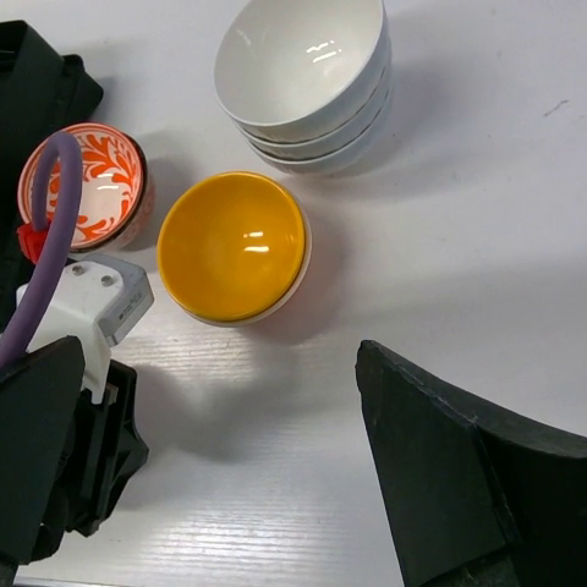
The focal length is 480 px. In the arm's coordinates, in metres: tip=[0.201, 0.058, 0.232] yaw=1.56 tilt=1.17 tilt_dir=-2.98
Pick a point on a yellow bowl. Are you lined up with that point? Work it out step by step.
Yellow bowl: pixel (232, 245)
Where the gripper would land if lowered straight down: (348, 390)
Offset right in the picture ≈ -0.077 m
Offset up in the picture ≈ 0.113 m
Picture right, in the arm's axes = (cos(yaw), sin(yaw)) = (cos(1.56), sin(1.56)) = (0.011, 1.000)
Picture up, in the arm's axes = (-sin(yaw), cos(yaw)) = (-1.000, 0.011)
Move = offset right × picture right + offset up × picture up = -0.077 × (0.011, 1.000) + 0.113 × (-1.000, 0.011) = (-0.114, -0.076) m
New position = tip + move = (0.201, 0.058) + (-0.114, -0.076) = (0.087, -0.018) m
Distance to move = √((-0.114)² + (-0.076)²) = 0.137 m
Lined up (within 0.02 m)? 0.137 ≥ 0.02, so no
